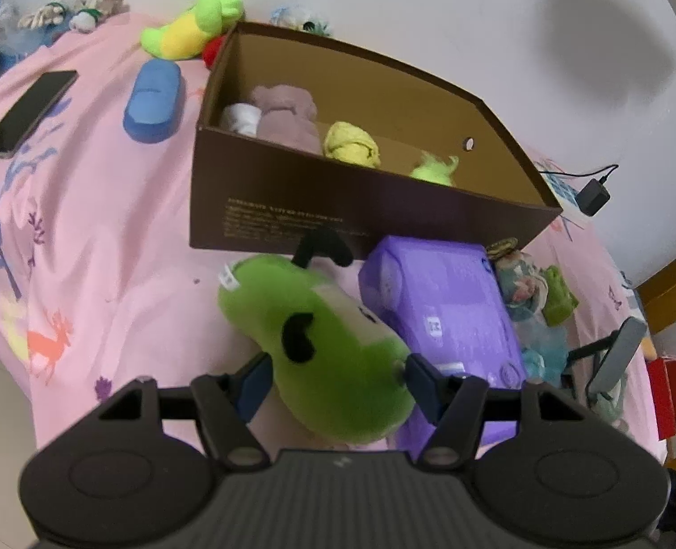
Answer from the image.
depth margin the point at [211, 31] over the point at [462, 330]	5.6 inches
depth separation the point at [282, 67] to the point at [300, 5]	5.4 inches
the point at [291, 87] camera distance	11.0 inches
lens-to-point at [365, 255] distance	10.1 inches
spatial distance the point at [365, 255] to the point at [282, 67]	8.7 inches
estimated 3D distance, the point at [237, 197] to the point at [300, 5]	19.3 inches
